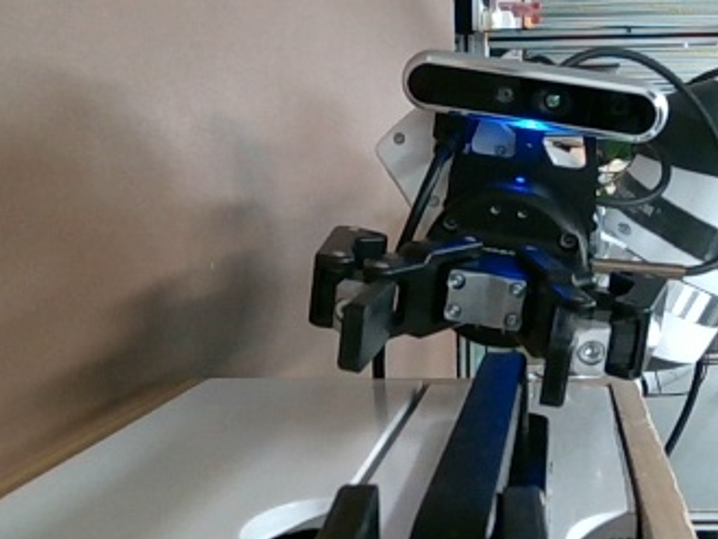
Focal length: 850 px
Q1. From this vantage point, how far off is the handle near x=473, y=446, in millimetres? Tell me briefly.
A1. 174 mm from the camera.

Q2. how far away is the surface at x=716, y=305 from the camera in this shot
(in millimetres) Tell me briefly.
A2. About 503 mm.

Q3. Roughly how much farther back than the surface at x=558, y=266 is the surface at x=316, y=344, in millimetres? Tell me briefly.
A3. Around 324 mm deeper.

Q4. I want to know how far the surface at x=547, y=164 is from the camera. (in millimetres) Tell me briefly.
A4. That's 352 mm.

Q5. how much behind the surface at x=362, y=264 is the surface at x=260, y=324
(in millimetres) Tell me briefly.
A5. Roughly 187 mm.

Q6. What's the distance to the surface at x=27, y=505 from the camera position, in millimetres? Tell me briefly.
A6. 284 mm from the camera.

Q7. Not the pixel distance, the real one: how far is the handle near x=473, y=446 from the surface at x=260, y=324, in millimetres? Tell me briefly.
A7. Just about 375 mm.

